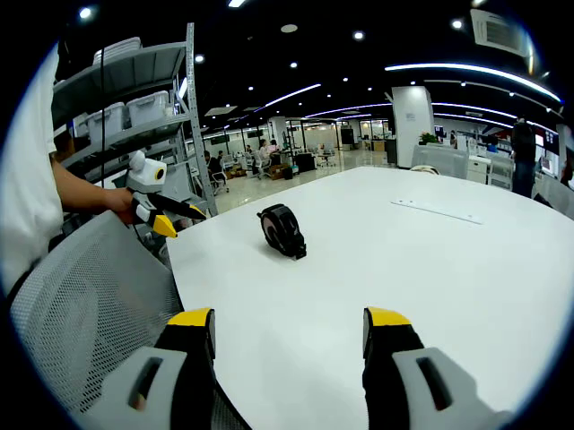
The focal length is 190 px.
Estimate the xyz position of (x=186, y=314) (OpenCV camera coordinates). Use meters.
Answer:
(-0.081, 0.073, 0.120)

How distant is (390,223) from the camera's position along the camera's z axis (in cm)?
40.2

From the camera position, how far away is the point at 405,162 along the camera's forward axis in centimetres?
438.9

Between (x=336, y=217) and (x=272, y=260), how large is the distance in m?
0.22

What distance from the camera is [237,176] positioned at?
18.515 feet

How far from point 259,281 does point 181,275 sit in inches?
6.92

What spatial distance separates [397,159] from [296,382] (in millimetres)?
5729

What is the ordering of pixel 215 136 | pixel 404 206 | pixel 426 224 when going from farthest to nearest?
pixel 215 136
pixel 404 206
pixel 426 224

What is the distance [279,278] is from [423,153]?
1.31 meters

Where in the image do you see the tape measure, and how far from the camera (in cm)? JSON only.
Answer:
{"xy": [282, 229], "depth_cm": 33.3}

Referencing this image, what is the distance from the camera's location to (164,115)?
0.83 metres

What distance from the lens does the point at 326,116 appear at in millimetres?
5208

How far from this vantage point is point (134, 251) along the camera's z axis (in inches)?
10.06

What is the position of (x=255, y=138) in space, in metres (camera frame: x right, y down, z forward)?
(-1.111, -2.664, 5.576)

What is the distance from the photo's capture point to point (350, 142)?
520.0 centimetres

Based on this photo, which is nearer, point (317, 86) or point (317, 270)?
point (317, 270)

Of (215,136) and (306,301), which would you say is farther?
(215,136)

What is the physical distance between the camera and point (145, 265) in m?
0.27
